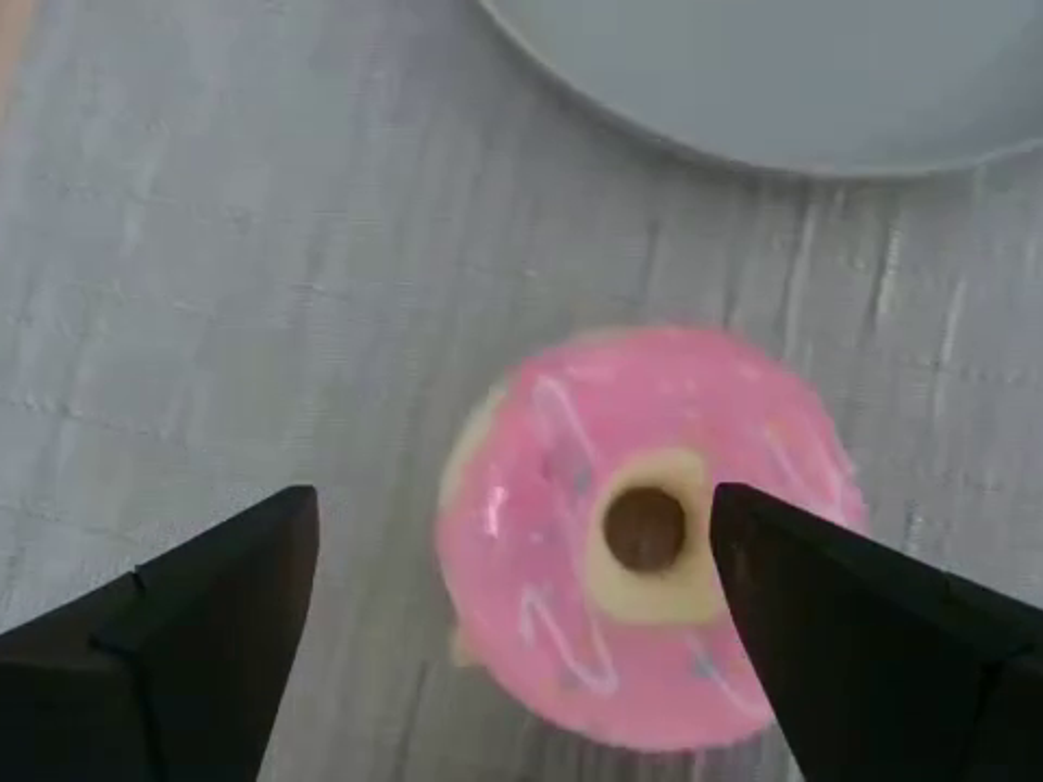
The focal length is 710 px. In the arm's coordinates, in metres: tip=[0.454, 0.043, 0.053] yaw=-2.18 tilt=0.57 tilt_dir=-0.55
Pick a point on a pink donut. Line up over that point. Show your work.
Pink donut: pixel (648, 685)
Where the gripper would land: (517, 527)
Offset right in the image ≈ 0.022 m
Offset up in the image ≈ -0.027 m
Image right, in the arm's axes = (cos(yaw), sin(yaw)) = (cos(-2.18), sin(-2.18)) = (-0.572, -0.820)
Image up, in the arm's axes = (-sin(yaw), cos(yaw)) = (0.820, -0.572)
Move = offset right × image right + offset up × image up = 0.022 × (-0.572, -0.820) + (-0.027) × (0.820, -0.572) = (-0.035, -0.003) m
Goal = tip + move = (0.454, 0.043) + (-0.035, -0.003) = (0.419, 0.040) m
Distance to move = √((-0.035)² + (-0.003)²) = 0.035 m
Already lined up (within 0.02 m)? 0.035 ≥ 0.02, so no
